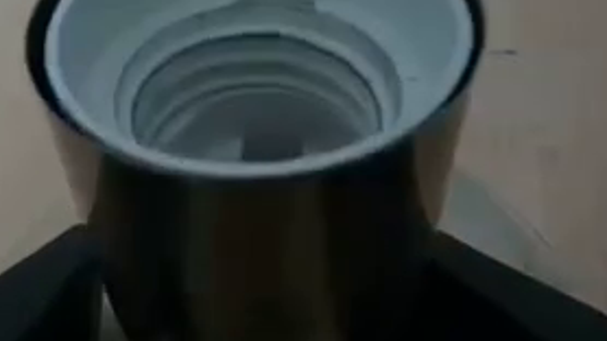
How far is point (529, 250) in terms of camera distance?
0.455 ft

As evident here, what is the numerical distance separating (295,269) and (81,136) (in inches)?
0.93

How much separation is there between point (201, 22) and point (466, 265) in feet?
0.147

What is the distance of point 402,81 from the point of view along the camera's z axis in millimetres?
77

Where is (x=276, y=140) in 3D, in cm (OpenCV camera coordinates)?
(-0.4, -0.4, 9.1)

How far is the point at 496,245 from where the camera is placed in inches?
5.48

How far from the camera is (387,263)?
7.5 cm

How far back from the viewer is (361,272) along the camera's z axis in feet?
0.239

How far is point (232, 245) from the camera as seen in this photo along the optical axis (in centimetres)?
6.5

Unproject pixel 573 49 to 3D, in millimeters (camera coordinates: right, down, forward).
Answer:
(62, -29, 176)

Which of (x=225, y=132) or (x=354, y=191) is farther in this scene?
(x=225, y=132)

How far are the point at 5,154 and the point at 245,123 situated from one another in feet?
0.285

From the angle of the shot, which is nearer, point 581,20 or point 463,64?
point 463,64

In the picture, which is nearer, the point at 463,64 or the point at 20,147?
the point at 463,64

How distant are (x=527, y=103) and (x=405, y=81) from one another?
9.6cm

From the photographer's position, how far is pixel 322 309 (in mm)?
74

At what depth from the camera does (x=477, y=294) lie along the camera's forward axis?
0.285 ft

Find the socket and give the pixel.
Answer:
[254, 149]
